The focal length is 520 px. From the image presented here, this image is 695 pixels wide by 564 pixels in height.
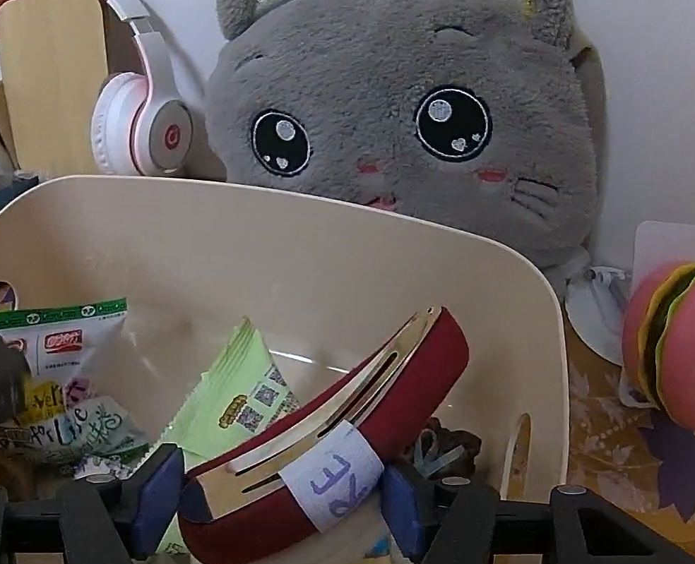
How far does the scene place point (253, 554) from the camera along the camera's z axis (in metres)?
0.106

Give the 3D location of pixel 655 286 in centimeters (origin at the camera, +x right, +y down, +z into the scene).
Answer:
(17.4, -0.2, 26.1)

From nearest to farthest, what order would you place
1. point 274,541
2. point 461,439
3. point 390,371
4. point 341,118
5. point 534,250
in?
point 274,541, point 390,371, point 461,439, point 341,118, point 534,250

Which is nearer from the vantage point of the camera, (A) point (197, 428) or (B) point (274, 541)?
(B) point (274, 541)

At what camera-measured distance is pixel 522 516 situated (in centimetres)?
8.2

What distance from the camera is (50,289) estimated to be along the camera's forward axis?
0.291 m

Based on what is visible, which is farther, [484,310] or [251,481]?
[484,310]

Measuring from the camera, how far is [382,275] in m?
0.259

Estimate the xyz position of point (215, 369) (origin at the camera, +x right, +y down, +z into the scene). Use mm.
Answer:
(-57, 38, 223)

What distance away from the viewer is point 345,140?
29.4 cm

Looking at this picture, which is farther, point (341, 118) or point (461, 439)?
point (341, 118)

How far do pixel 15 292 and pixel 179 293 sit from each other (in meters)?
0.102

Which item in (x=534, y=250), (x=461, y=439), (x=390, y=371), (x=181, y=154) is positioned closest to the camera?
(x=390, y=371)

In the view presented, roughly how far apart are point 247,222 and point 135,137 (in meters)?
0.141

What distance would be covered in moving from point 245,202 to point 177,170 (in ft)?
0.485

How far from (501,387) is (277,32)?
23.0cm

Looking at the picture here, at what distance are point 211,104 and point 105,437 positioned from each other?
0.215 m

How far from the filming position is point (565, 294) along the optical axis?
13.57 inches

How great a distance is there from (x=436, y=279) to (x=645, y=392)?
0.146 m

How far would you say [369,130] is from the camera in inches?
11.35

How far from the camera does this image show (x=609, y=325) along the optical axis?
0.346 m

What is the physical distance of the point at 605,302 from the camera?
1.172ft

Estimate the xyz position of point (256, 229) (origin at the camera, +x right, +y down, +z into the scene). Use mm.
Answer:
(-46, -27, 266)
